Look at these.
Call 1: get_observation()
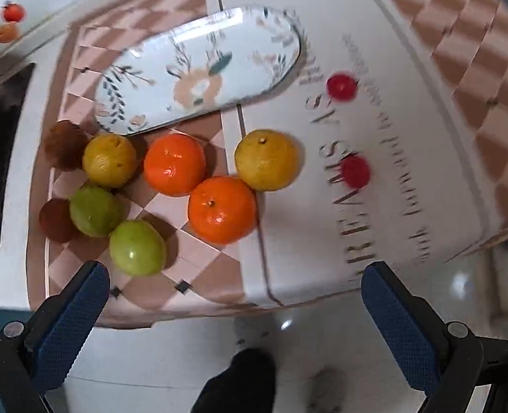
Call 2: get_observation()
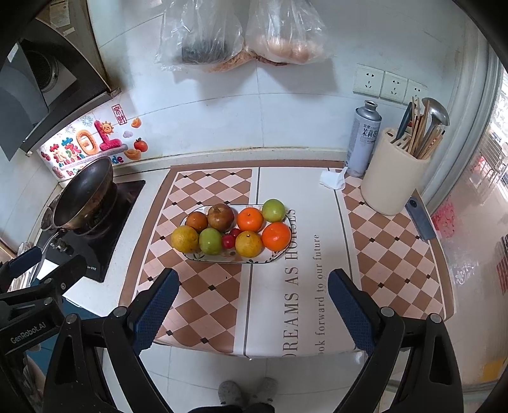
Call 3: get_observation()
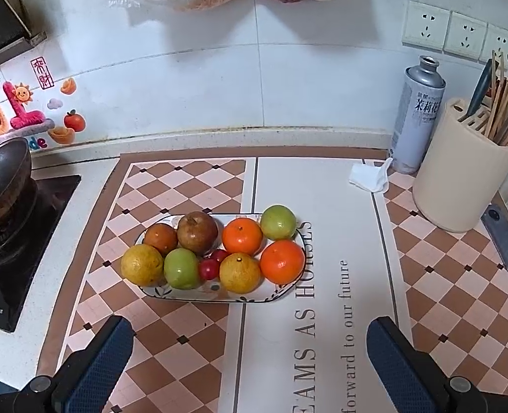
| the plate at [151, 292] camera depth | 16.9 inches |
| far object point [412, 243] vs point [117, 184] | point [117, 184] |
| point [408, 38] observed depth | 17.9 inches |
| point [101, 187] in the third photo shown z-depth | 24.9 inches |
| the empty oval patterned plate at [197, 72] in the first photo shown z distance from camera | 14.0 inches |
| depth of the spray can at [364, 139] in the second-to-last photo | 17.9 inches |
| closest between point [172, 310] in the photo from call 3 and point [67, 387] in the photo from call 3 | point [67, 387] in the photo from call 3 |
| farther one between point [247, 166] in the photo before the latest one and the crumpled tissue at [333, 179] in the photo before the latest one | point [247, 166] in the photo before the latest one |
